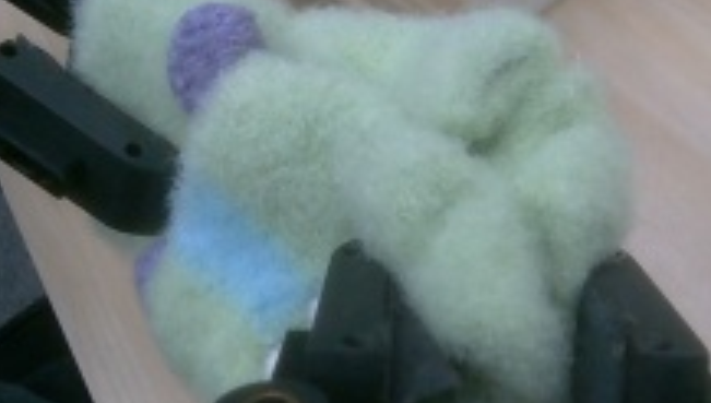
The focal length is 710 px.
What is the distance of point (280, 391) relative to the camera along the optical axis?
2.68 inches

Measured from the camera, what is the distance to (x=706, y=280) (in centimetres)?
18.2

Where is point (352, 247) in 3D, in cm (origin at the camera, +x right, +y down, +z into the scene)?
(0.0, 0.6, 9.1)

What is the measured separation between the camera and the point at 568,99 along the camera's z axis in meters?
0.091

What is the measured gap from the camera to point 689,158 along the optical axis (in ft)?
0.655

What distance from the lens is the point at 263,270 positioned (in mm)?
95

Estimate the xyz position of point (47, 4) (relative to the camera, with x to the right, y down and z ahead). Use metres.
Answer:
(-0.067, -0.043, 0.163)

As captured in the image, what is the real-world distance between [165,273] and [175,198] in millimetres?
10

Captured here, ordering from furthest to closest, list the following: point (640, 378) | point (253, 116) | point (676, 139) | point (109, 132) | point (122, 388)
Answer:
point (122, 388) → point (676, 139) → point (109, 132) → point (253, 116) → point (640, 378)

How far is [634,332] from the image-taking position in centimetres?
7.1

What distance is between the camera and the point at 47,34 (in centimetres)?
33.6

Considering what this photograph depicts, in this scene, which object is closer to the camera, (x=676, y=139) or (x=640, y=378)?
(x=640, y=378)

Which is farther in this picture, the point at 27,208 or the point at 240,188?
the point at 27,208

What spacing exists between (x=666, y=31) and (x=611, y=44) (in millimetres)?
17

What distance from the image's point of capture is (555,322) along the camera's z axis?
0.082m

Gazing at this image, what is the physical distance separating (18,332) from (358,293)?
459mm

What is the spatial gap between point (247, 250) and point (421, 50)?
35 mm

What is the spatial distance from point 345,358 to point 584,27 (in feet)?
0.646

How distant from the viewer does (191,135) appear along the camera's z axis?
94 millimetres

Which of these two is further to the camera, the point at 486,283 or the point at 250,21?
the point at 250,21

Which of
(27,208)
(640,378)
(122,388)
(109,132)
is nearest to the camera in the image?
(640,378)

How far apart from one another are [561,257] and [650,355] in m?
0.019

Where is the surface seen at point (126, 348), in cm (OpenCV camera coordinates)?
(-7.4, 4.9, 23.6)
